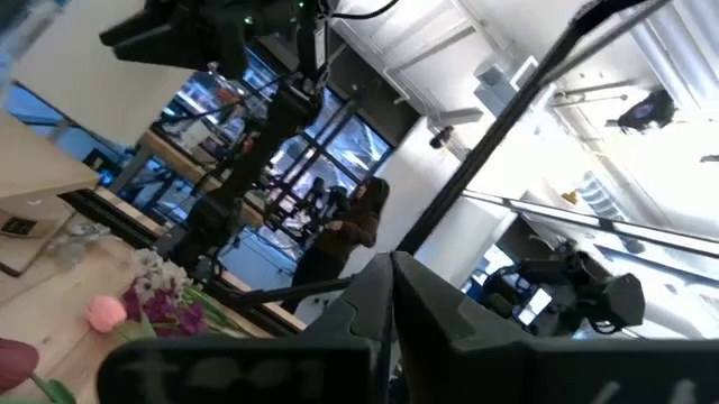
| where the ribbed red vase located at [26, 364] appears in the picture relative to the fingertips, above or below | below |
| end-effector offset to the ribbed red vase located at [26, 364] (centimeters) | left 29.2, down 17.3 and forward 14.1 |
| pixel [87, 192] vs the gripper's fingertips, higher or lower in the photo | higher |
